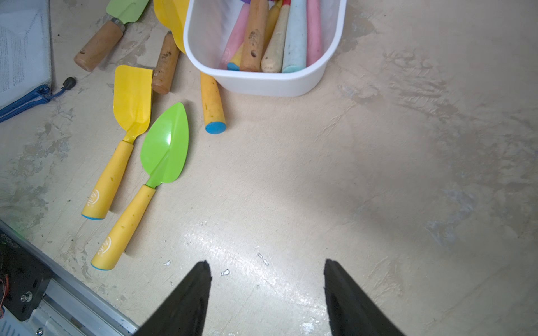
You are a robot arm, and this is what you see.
Operator: If I tell the robot to shift its gripper rightward in the camera frame, will that help it reach the yellow shovel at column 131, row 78?
Robot: no
Operator: The yellow shovel lands on which side, left or right, if the image is flipped top-to-bottom?
Robot: left
Operator: To tow the brown wooden handle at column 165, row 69 toward the nearer side edge of the picture, do you pull it left?
Robot: yes
Operator: If the photo were mistakenly rotated 180 degrees and then flipped left-to-right, which side of centre would the brown wooden handle be on, right or left?
Robot: left
